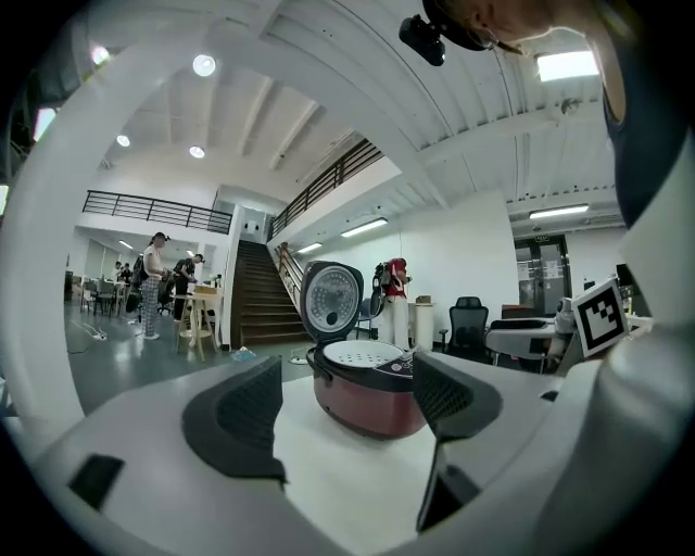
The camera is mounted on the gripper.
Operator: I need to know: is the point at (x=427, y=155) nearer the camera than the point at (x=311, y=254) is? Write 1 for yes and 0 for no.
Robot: 1
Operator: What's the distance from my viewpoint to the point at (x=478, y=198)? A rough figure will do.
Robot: Roughly 212 centimeters
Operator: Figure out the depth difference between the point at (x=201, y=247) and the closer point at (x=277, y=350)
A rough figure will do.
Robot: Roughly 201 centimeters
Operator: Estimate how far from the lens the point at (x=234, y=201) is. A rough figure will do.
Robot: Roughly 523 centimeters
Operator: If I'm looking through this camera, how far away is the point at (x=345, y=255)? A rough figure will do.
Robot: Roughly 431 centimeters
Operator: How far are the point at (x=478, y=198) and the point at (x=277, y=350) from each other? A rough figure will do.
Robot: Roughly 393 centimeters
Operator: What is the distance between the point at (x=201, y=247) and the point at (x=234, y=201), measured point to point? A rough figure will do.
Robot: Roughly 226 centimeters
